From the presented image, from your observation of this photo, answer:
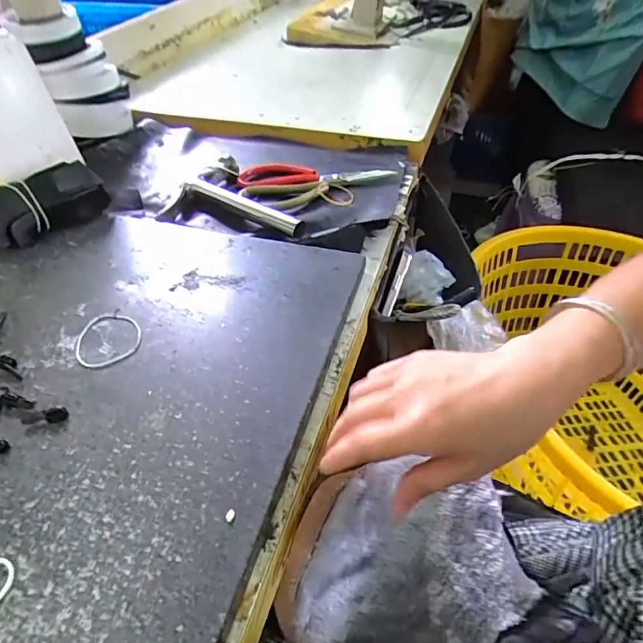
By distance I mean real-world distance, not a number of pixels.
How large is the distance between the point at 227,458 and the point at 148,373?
0.320 ft

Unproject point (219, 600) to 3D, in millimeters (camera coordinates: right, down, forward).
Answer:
(-52, 141, 232)

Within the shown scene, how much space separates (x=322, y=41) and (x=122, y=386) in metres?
0.980

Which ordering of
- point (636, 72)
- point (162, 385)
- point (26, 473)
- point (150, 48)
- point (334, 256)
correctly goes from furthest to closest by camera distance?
point (636, 72) → point (150, 48) → point (334, 256) → point (162, 385) → point (26, 473)

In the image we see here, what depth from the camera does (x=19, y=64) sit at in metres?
0.483

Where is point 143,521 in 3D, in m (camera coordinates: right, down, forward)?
(-0.101, 0.114, 0.261)

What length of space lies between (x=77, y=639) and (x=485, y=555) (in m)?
0.255

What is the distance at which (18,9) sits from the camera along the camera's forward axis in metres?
0.596

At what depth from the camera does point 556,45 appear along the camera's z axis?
1292mm

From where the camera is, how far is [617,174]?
3.704ft

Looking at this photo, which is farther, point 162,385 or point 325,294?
point 325,294

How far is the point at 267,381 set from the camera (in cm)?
33.2

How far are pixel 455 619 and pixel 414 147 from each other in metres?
0.542

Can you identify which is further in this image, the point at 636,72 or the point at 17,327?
the point at 636,72

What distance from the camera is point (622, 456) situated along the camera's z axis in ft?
2.816

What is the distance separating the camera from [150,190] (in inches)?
23.16

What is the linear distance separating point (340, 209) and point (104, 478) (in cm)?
36.8

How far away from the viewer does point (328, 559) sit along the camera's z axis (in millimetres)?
305

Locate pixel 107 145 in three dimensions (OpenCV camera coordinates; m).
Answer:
(-0.312, -0.256, 0.667)

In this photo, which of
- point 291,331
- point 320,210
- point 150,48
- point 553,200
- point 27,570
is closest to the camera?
point 27,570

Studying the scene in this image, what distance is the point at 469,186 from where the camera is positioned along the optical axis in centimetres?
203.7

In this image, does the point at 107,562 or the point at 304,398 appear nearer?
the point at 107,562

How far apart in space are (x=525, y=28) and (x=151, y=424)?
5.140 ft
